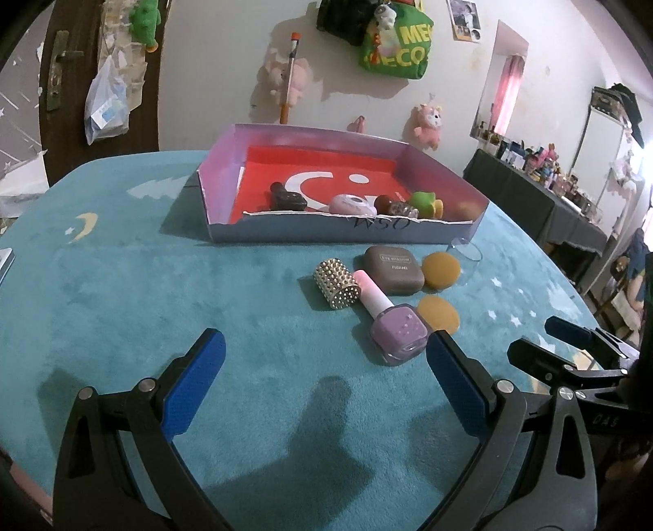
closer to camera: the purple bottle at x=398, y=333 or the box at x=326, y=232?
purple bottle
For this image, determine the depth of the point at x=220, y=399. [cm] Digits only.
11.5
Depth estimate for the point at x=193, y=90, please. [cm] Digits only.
90.7
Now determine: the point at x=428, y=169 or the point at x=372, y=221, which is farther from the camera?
point at x=428, y=169
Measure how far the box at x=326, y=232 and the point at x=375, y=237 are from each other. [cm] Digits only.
5.2
